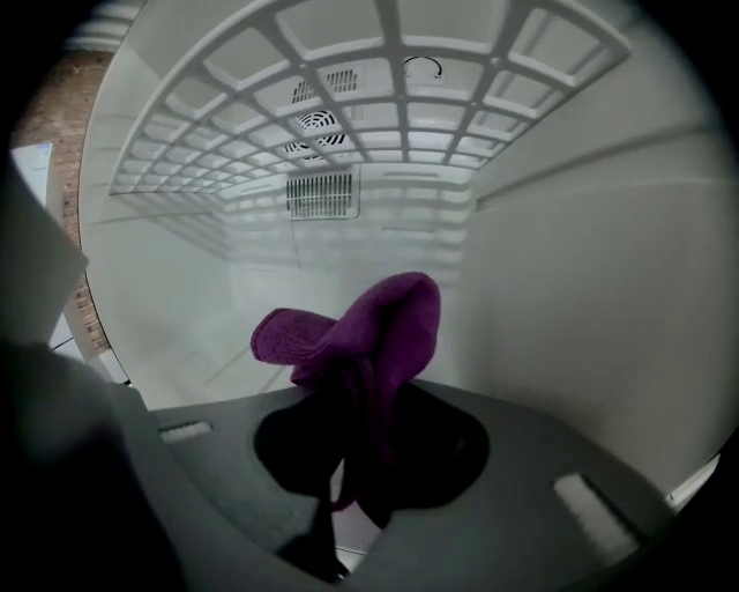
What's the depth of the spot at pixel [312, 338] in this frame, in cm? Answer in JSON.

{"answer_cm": 8.7}

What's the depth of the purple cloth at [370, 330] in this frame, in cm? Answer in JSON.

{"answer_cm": 8.6}

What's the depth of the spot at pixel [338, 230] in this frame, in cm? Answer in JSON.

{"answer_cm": 18.4}

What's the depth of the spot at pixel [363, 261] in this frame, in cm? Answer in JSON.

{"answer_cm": 18.9}

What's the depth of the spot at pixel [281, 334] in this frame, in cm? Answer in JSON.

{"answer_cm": 8.5}

